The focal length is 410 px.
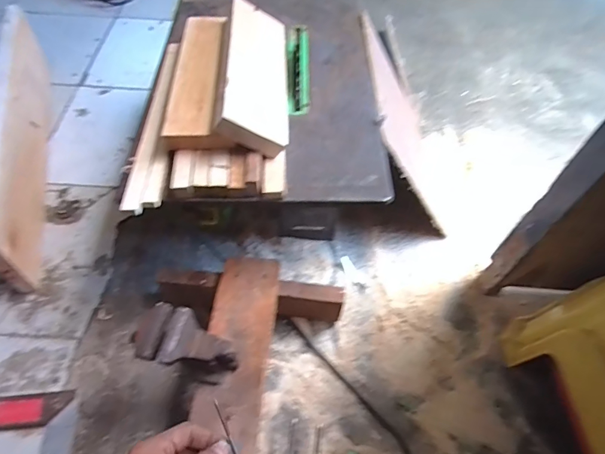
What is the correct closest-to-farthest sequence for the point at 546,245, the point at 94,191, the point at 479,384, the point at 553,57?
the point at 546,245, the point at 479,384, the point at 94,191, the point at 553,57

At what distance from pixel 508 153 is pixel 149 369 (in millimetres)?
790

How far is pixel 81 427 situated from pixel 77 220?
0.356 metres

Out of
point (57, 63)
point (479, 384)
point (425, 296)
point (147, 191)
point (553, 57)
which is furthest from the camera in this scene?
point (553, 57)

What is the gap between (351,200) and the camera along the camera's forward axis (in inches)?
19.56

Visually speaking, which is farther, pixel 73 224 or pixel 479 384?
pixel 73 224

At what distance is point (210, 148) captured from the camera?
50.0cm

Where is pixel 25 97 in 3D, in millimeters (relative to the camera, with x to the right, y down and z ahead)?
(-532, -249, 775)

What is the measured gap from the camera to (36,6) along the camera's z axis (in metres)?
1.149

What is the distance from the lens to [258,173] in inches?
19.32

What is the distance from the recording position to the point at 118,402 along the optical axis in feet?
1.879

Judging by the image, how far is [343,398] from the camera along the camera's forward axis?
590 millimetres

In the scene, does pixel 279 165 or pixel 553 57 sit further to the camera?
pixel 553 57

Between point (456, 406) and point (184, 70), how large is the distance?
0.602 meters

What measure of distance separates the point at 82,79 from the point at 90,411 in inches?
29.76

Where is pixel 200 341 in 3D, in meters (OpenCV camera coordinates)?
(-0.114, 0.127, 0.454)

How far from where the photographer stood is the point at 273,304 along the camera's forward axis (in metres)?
0.554

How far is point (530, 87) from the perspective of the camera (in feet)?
3.352

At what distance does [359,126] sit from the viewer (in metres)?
0.560

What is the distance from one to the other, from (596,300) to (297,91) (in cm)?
46.1

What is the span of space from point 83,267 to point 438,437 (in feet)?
1.981

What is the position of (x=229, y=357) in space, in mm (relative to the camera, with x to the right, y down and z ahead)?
(-83, 148, 460)

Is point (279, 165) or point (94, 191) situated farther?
point (94, 191)
